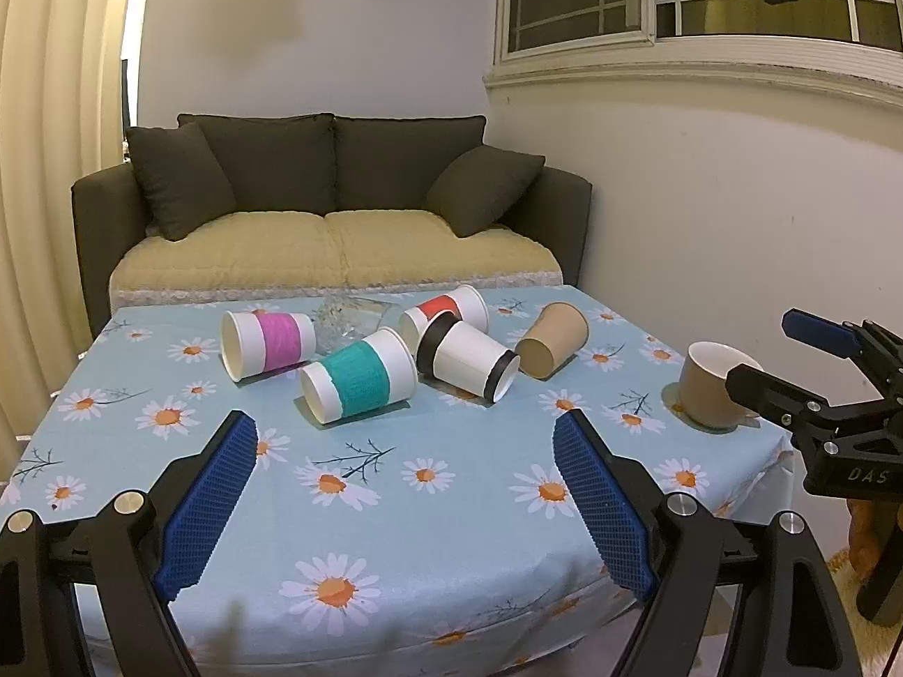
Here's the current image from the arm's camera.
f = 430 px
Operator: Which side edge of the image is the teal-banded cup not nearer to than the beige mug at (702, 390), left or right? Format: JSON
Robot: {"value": "right"}
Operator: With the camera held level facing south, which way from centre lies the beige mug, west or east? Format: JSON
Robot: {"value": "west"}
